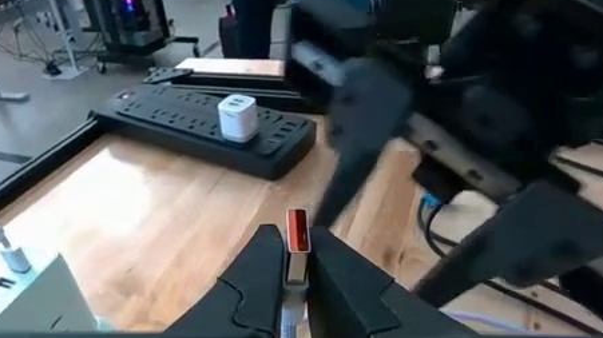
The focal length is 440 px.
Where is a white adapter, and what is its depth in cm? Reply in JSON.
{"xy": [238, 107], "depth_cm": 45.5}
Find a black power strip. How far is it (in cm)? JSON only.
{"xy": [163, 115], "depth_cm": 54.1}
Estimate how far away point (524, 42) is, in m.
0.141
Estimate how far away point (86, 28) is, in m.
4.275
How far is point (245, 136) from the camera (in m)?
0.470
